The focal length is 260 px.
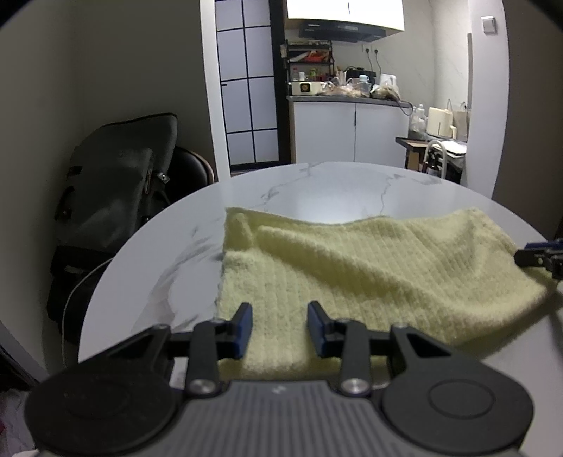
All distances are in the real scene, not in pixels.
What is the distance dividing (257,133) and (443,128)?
170.4cm

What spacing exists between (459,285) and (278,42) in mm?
2475

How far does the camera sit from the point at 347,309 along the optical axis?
6.51 inches

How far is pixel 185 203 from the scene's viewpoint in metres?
0.351

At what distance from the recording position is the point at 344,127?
1.814 m

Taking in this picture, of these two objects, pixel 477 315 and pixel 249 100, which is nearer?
pixel 477 315

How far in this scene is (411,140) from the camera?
1477 mm

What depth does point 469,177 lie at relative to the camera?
3.261ft

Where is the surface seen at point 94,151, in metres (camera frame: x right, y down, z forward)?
(-0.506, -0.266, 0.547)

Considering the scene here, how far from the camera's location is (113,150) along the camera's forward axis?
554mm

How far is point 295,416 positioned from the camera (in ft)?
0.160

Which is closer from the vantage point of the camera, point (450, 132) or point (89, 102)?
point (89, 102)

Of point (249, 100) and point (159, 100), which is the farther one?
point (249, 100)

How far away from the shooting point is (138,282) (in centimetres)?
21.1

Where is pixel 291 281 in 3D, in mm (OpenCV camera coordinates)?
(10, 25, 199)

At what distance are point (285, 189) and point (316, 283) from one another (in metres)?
0.205

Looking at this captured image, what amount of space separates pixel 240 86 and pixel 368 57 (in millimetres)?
1235

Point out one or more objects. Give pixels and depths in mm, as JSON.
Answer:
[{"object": "round white marble table", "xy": [317, 183], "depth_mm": 382}]
